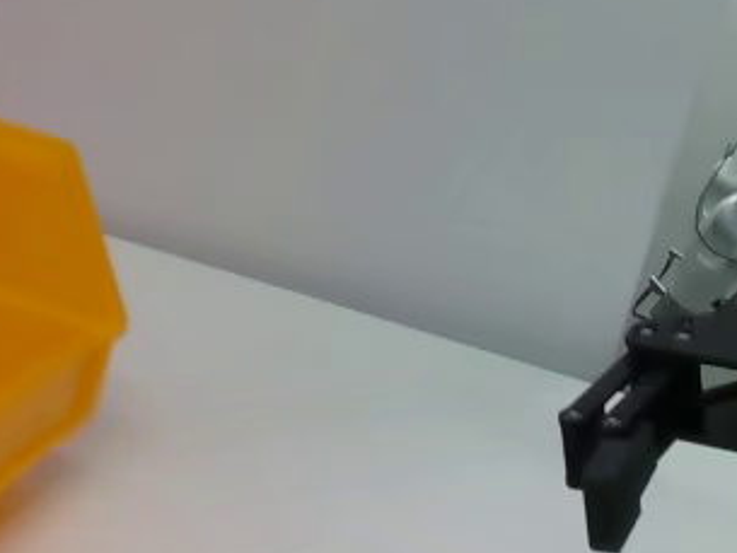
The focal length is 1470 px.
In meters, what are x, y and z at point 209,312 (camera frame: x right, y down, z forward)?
(-0.081, 0.018, 0.765)

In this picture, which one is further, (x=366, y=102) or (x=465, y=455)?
(x=366, y=102)

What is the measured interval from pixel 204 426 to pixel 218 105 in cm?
26.1

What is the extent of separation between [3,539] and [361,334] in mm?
306

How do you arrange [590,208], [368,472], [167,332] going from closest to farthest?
[368,472]
[167,332]
[590,208]

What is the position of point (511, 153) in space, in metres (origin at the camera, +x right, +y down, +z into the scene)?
(0.080, -0.070, 0.825)

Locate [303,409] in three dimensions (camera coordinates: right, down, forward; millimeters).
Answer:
(-29, 60, 676)

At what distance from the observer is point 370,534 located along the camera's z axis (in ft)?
1.889

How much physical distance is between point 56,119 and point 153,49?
7.0 cm

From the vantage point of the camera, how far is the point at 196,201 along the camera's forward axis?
2.811 ft

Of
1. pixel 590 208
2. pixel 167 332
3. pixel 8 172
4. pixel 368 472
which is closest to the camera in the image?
pixel 8 172

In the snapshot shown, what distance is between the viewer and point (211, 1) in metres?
0.825

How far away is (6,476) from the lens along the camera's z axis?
19.24 inches

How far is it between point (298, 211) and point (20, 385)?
0.382 metres

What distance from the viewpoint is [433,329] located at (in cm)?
85.7

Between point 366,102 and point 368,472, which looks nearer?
point 368,472

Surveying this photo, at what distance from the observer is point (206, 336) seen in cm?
73.5

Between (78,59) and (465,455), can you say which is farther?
(78,59)

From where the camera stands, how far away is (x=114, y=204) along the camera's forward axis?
34.02 inches

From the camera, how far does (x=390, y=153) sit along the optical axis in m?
0.834

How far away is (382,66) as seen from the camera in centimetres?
82.2

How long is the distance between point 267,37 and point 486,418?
258 mm

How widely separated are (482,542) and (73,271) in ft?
0.626
